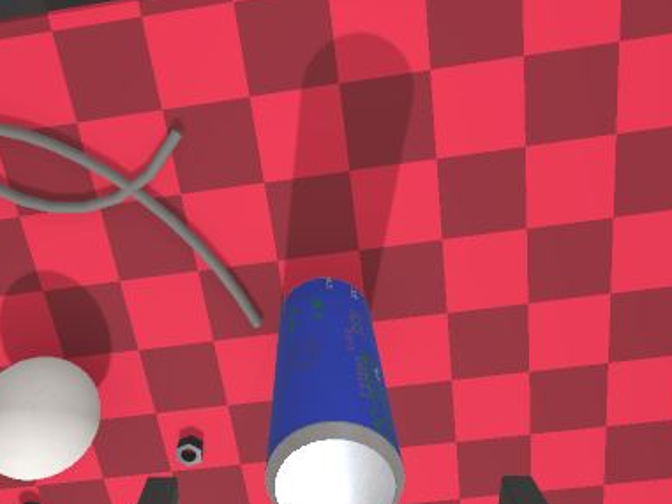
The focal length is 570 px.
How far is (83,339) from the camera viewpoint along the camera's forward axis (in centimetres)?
34.2

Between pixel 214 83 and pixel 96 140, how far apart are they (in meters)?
0.07

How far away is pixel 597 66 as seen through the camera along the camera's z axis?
0.30 m

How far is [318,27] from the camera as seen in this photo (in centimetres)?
28.1

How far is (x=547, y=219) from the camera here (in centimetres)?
32.7

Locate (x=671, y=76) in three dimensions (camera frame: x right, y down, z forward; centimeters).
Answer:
(17.0, -9.0, 30.0)

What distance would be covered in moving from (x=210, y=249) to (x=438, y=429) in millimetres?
186

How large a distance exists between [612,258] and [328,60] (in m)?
0.20

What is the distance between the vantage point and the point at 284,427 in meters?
0.22

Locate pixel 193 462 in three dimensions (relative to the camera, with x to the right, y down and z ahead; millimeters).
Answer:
(-93, 135, 370)

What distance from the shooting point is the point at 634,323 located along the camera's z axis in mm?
354

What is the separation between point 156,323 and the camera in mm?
340

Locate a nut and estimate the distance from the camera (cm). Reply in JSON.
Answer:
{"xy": [186, 455], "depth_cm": 37.3}

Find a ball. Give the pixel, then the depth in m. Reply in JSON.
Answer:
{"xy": [36, 418], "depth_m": 0.292}

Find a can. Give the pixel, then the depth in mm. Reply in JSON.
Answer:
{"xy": [330, 415], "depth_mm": 217}

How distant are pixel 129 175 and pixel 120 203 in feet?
0.06

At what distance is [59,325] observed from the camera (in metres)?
0.34
